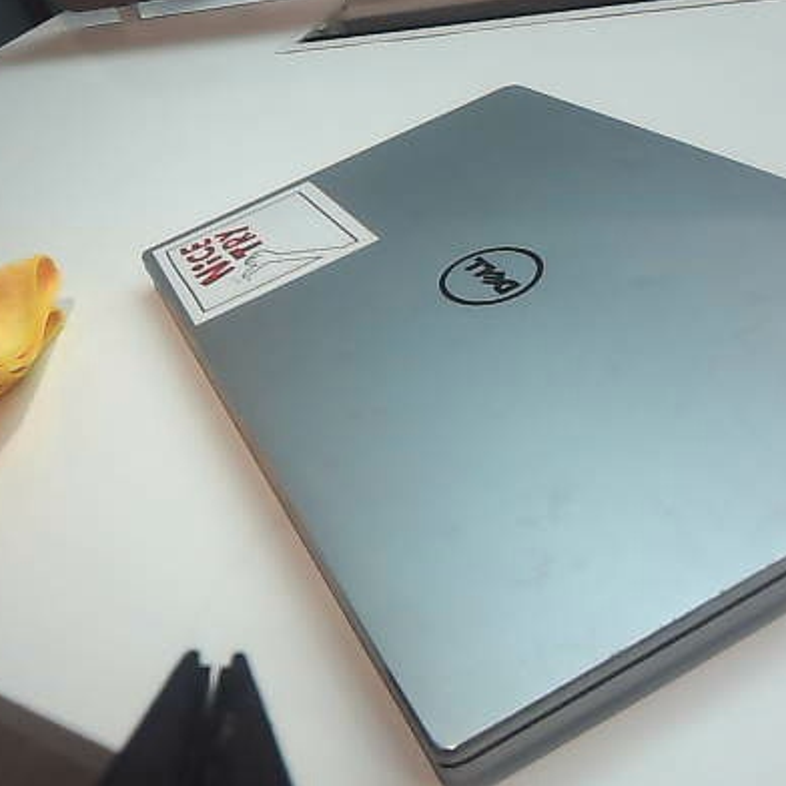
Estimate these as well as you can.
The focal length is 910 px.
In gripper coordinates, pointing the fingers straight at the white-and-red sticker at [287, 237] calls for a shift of 5 millimetres left and 105 millimetres down.
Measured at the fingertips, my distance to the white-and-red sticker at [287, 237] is 349 millimetres.
